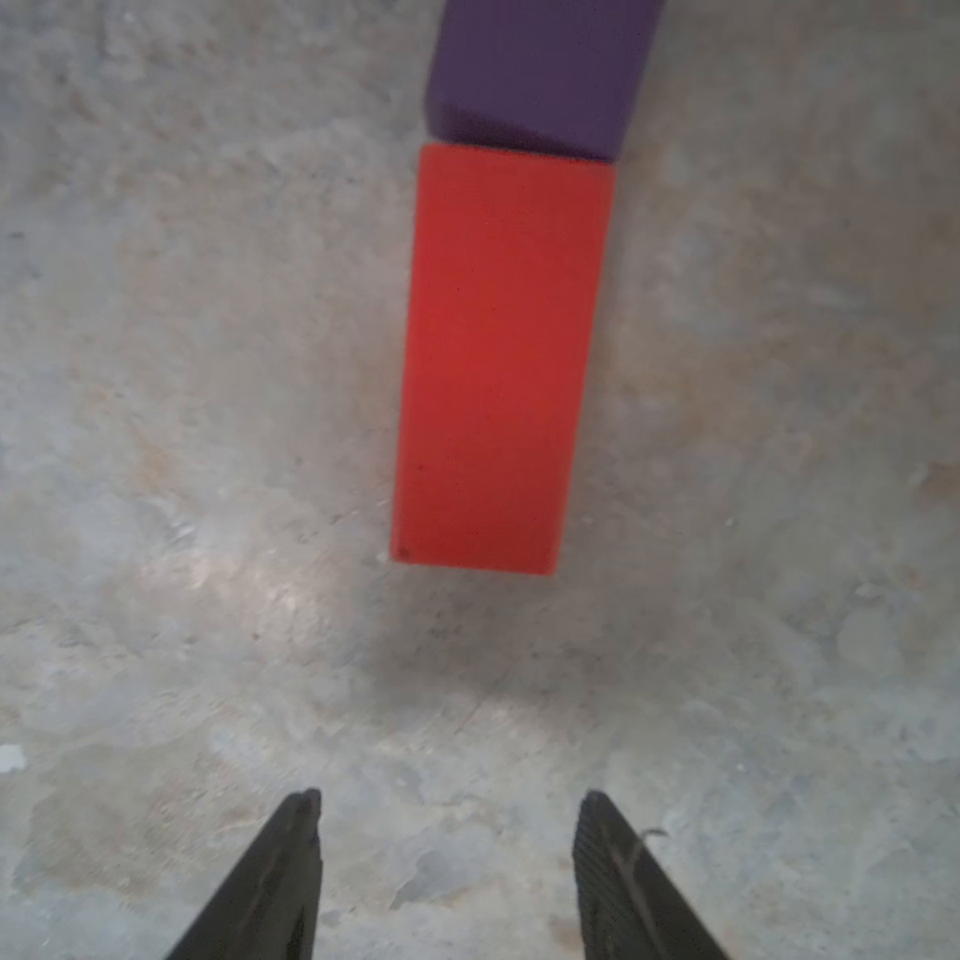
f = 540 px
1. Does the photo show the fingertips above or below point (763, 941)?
In the photo, the fingertips are above point (763, 941).
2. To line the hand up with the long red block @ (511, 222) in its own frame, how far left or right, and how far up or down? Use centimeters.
It's 0.9 cm right and 8.7 cm up in the gripper's frame.
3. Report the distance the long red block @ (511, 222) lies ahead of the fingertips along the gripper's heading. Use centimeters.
About 2.8 cm.
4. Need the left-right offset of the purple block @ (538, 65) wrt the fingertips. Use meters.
0.013 m right, roughly.
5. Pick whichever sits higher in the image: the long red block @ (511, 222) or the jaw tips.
The long red block @ (511, 222) is higher in the image.
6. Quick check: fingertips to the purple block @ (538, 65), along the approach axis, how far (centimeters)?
Looks like 3.3 cm.
